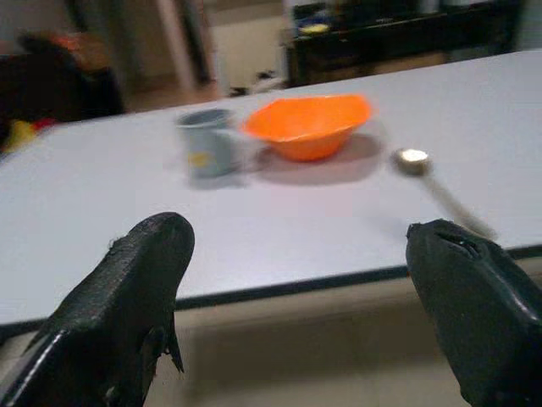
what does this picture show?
it shows a robot gripper's view of a white table with a mug, an orange bowl and a spoon on it.
depth check: the surface at (486,307) beyond the surface at (312,169)? Return a boolean.
false
How far off is the surface at (350,181) from whoever took this picture?
43.1 centimetres
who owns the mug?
can't tell from the photo
Is the spoon at (428,177) less than 30 centimetres away from where the picture was taken? Return a boolean.
false
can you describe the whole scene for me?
a white table holds a grayish-blue mug, a bright orange bowl and a metal spoon, all a bit blurry. two dark gripper fingers reach in from the bottom corners. behind the table there's a cluttered room with some dark furniture.
